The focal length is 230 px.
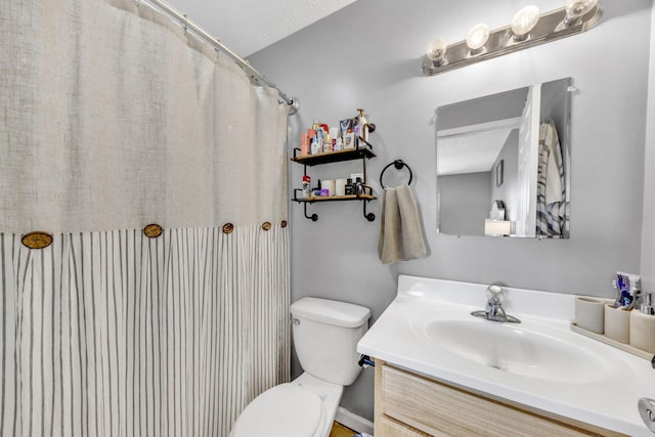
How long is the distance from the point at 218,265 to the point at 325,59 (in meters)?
1.24

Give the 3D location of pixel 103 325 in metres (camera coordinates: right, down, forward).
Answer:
(-0.66, 0.32, 0.68)

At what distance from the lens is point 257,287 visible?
1.19 m

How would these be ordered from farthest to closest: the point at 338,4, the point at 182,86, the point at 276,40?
the point at 276,40, the point at 338,4, the point at 182,86

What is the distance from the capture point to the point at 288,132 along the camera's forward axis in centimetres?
145

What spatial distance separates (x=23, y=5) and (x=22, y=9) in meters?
0.01

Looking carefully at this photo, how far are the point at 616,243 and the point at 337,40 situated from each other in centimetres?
149

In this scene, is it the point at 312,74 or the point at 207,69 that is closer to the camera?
the point at 207,69

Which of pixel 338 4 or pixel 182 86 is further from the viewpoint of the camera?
pixel 338 4

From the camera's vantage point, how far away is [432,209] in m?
1.05

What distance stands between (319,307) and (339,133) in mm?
908

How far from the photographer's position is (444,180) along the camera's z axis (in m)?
1.02

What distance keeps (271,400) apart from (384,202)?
1.01 m

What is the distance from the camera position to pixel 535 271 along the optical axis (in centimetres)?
88

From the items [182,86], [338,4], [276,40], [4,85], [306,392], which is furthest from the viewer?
[276,40]

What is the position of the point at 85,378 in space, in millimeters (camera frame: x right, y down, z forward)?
(-687, 453, 651)

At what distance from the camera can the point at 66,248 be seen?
0.62m

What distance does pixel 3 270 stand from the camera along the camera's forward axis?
1.76ft

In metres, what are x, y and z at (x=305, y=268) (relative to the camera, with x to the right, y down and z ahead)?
(-0.13, 0.31, 1.41)

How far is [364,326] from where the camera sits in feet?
3.80

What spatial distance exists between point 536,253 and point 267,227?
1185 millimetres

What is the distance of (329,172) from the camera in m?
1.31

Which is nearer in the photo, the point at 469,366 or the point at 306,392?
the point at 469,366
